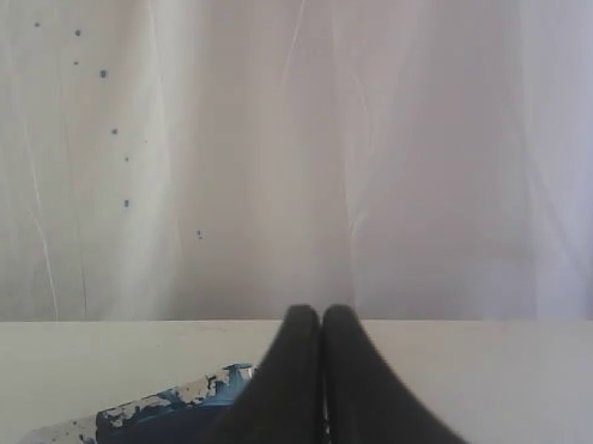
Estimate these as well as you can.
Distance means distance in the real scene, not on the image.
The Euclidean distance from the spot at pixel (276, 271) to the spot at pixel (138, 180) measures 24 cm.
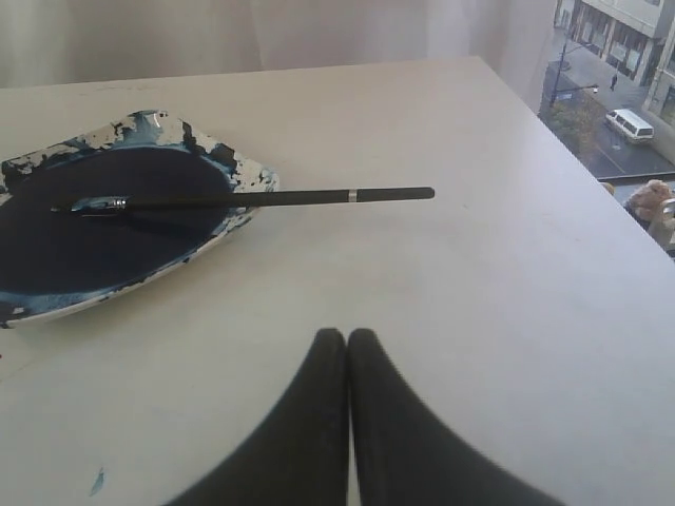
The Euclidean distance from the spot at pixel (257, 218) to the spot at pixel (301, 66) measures 41 cm.
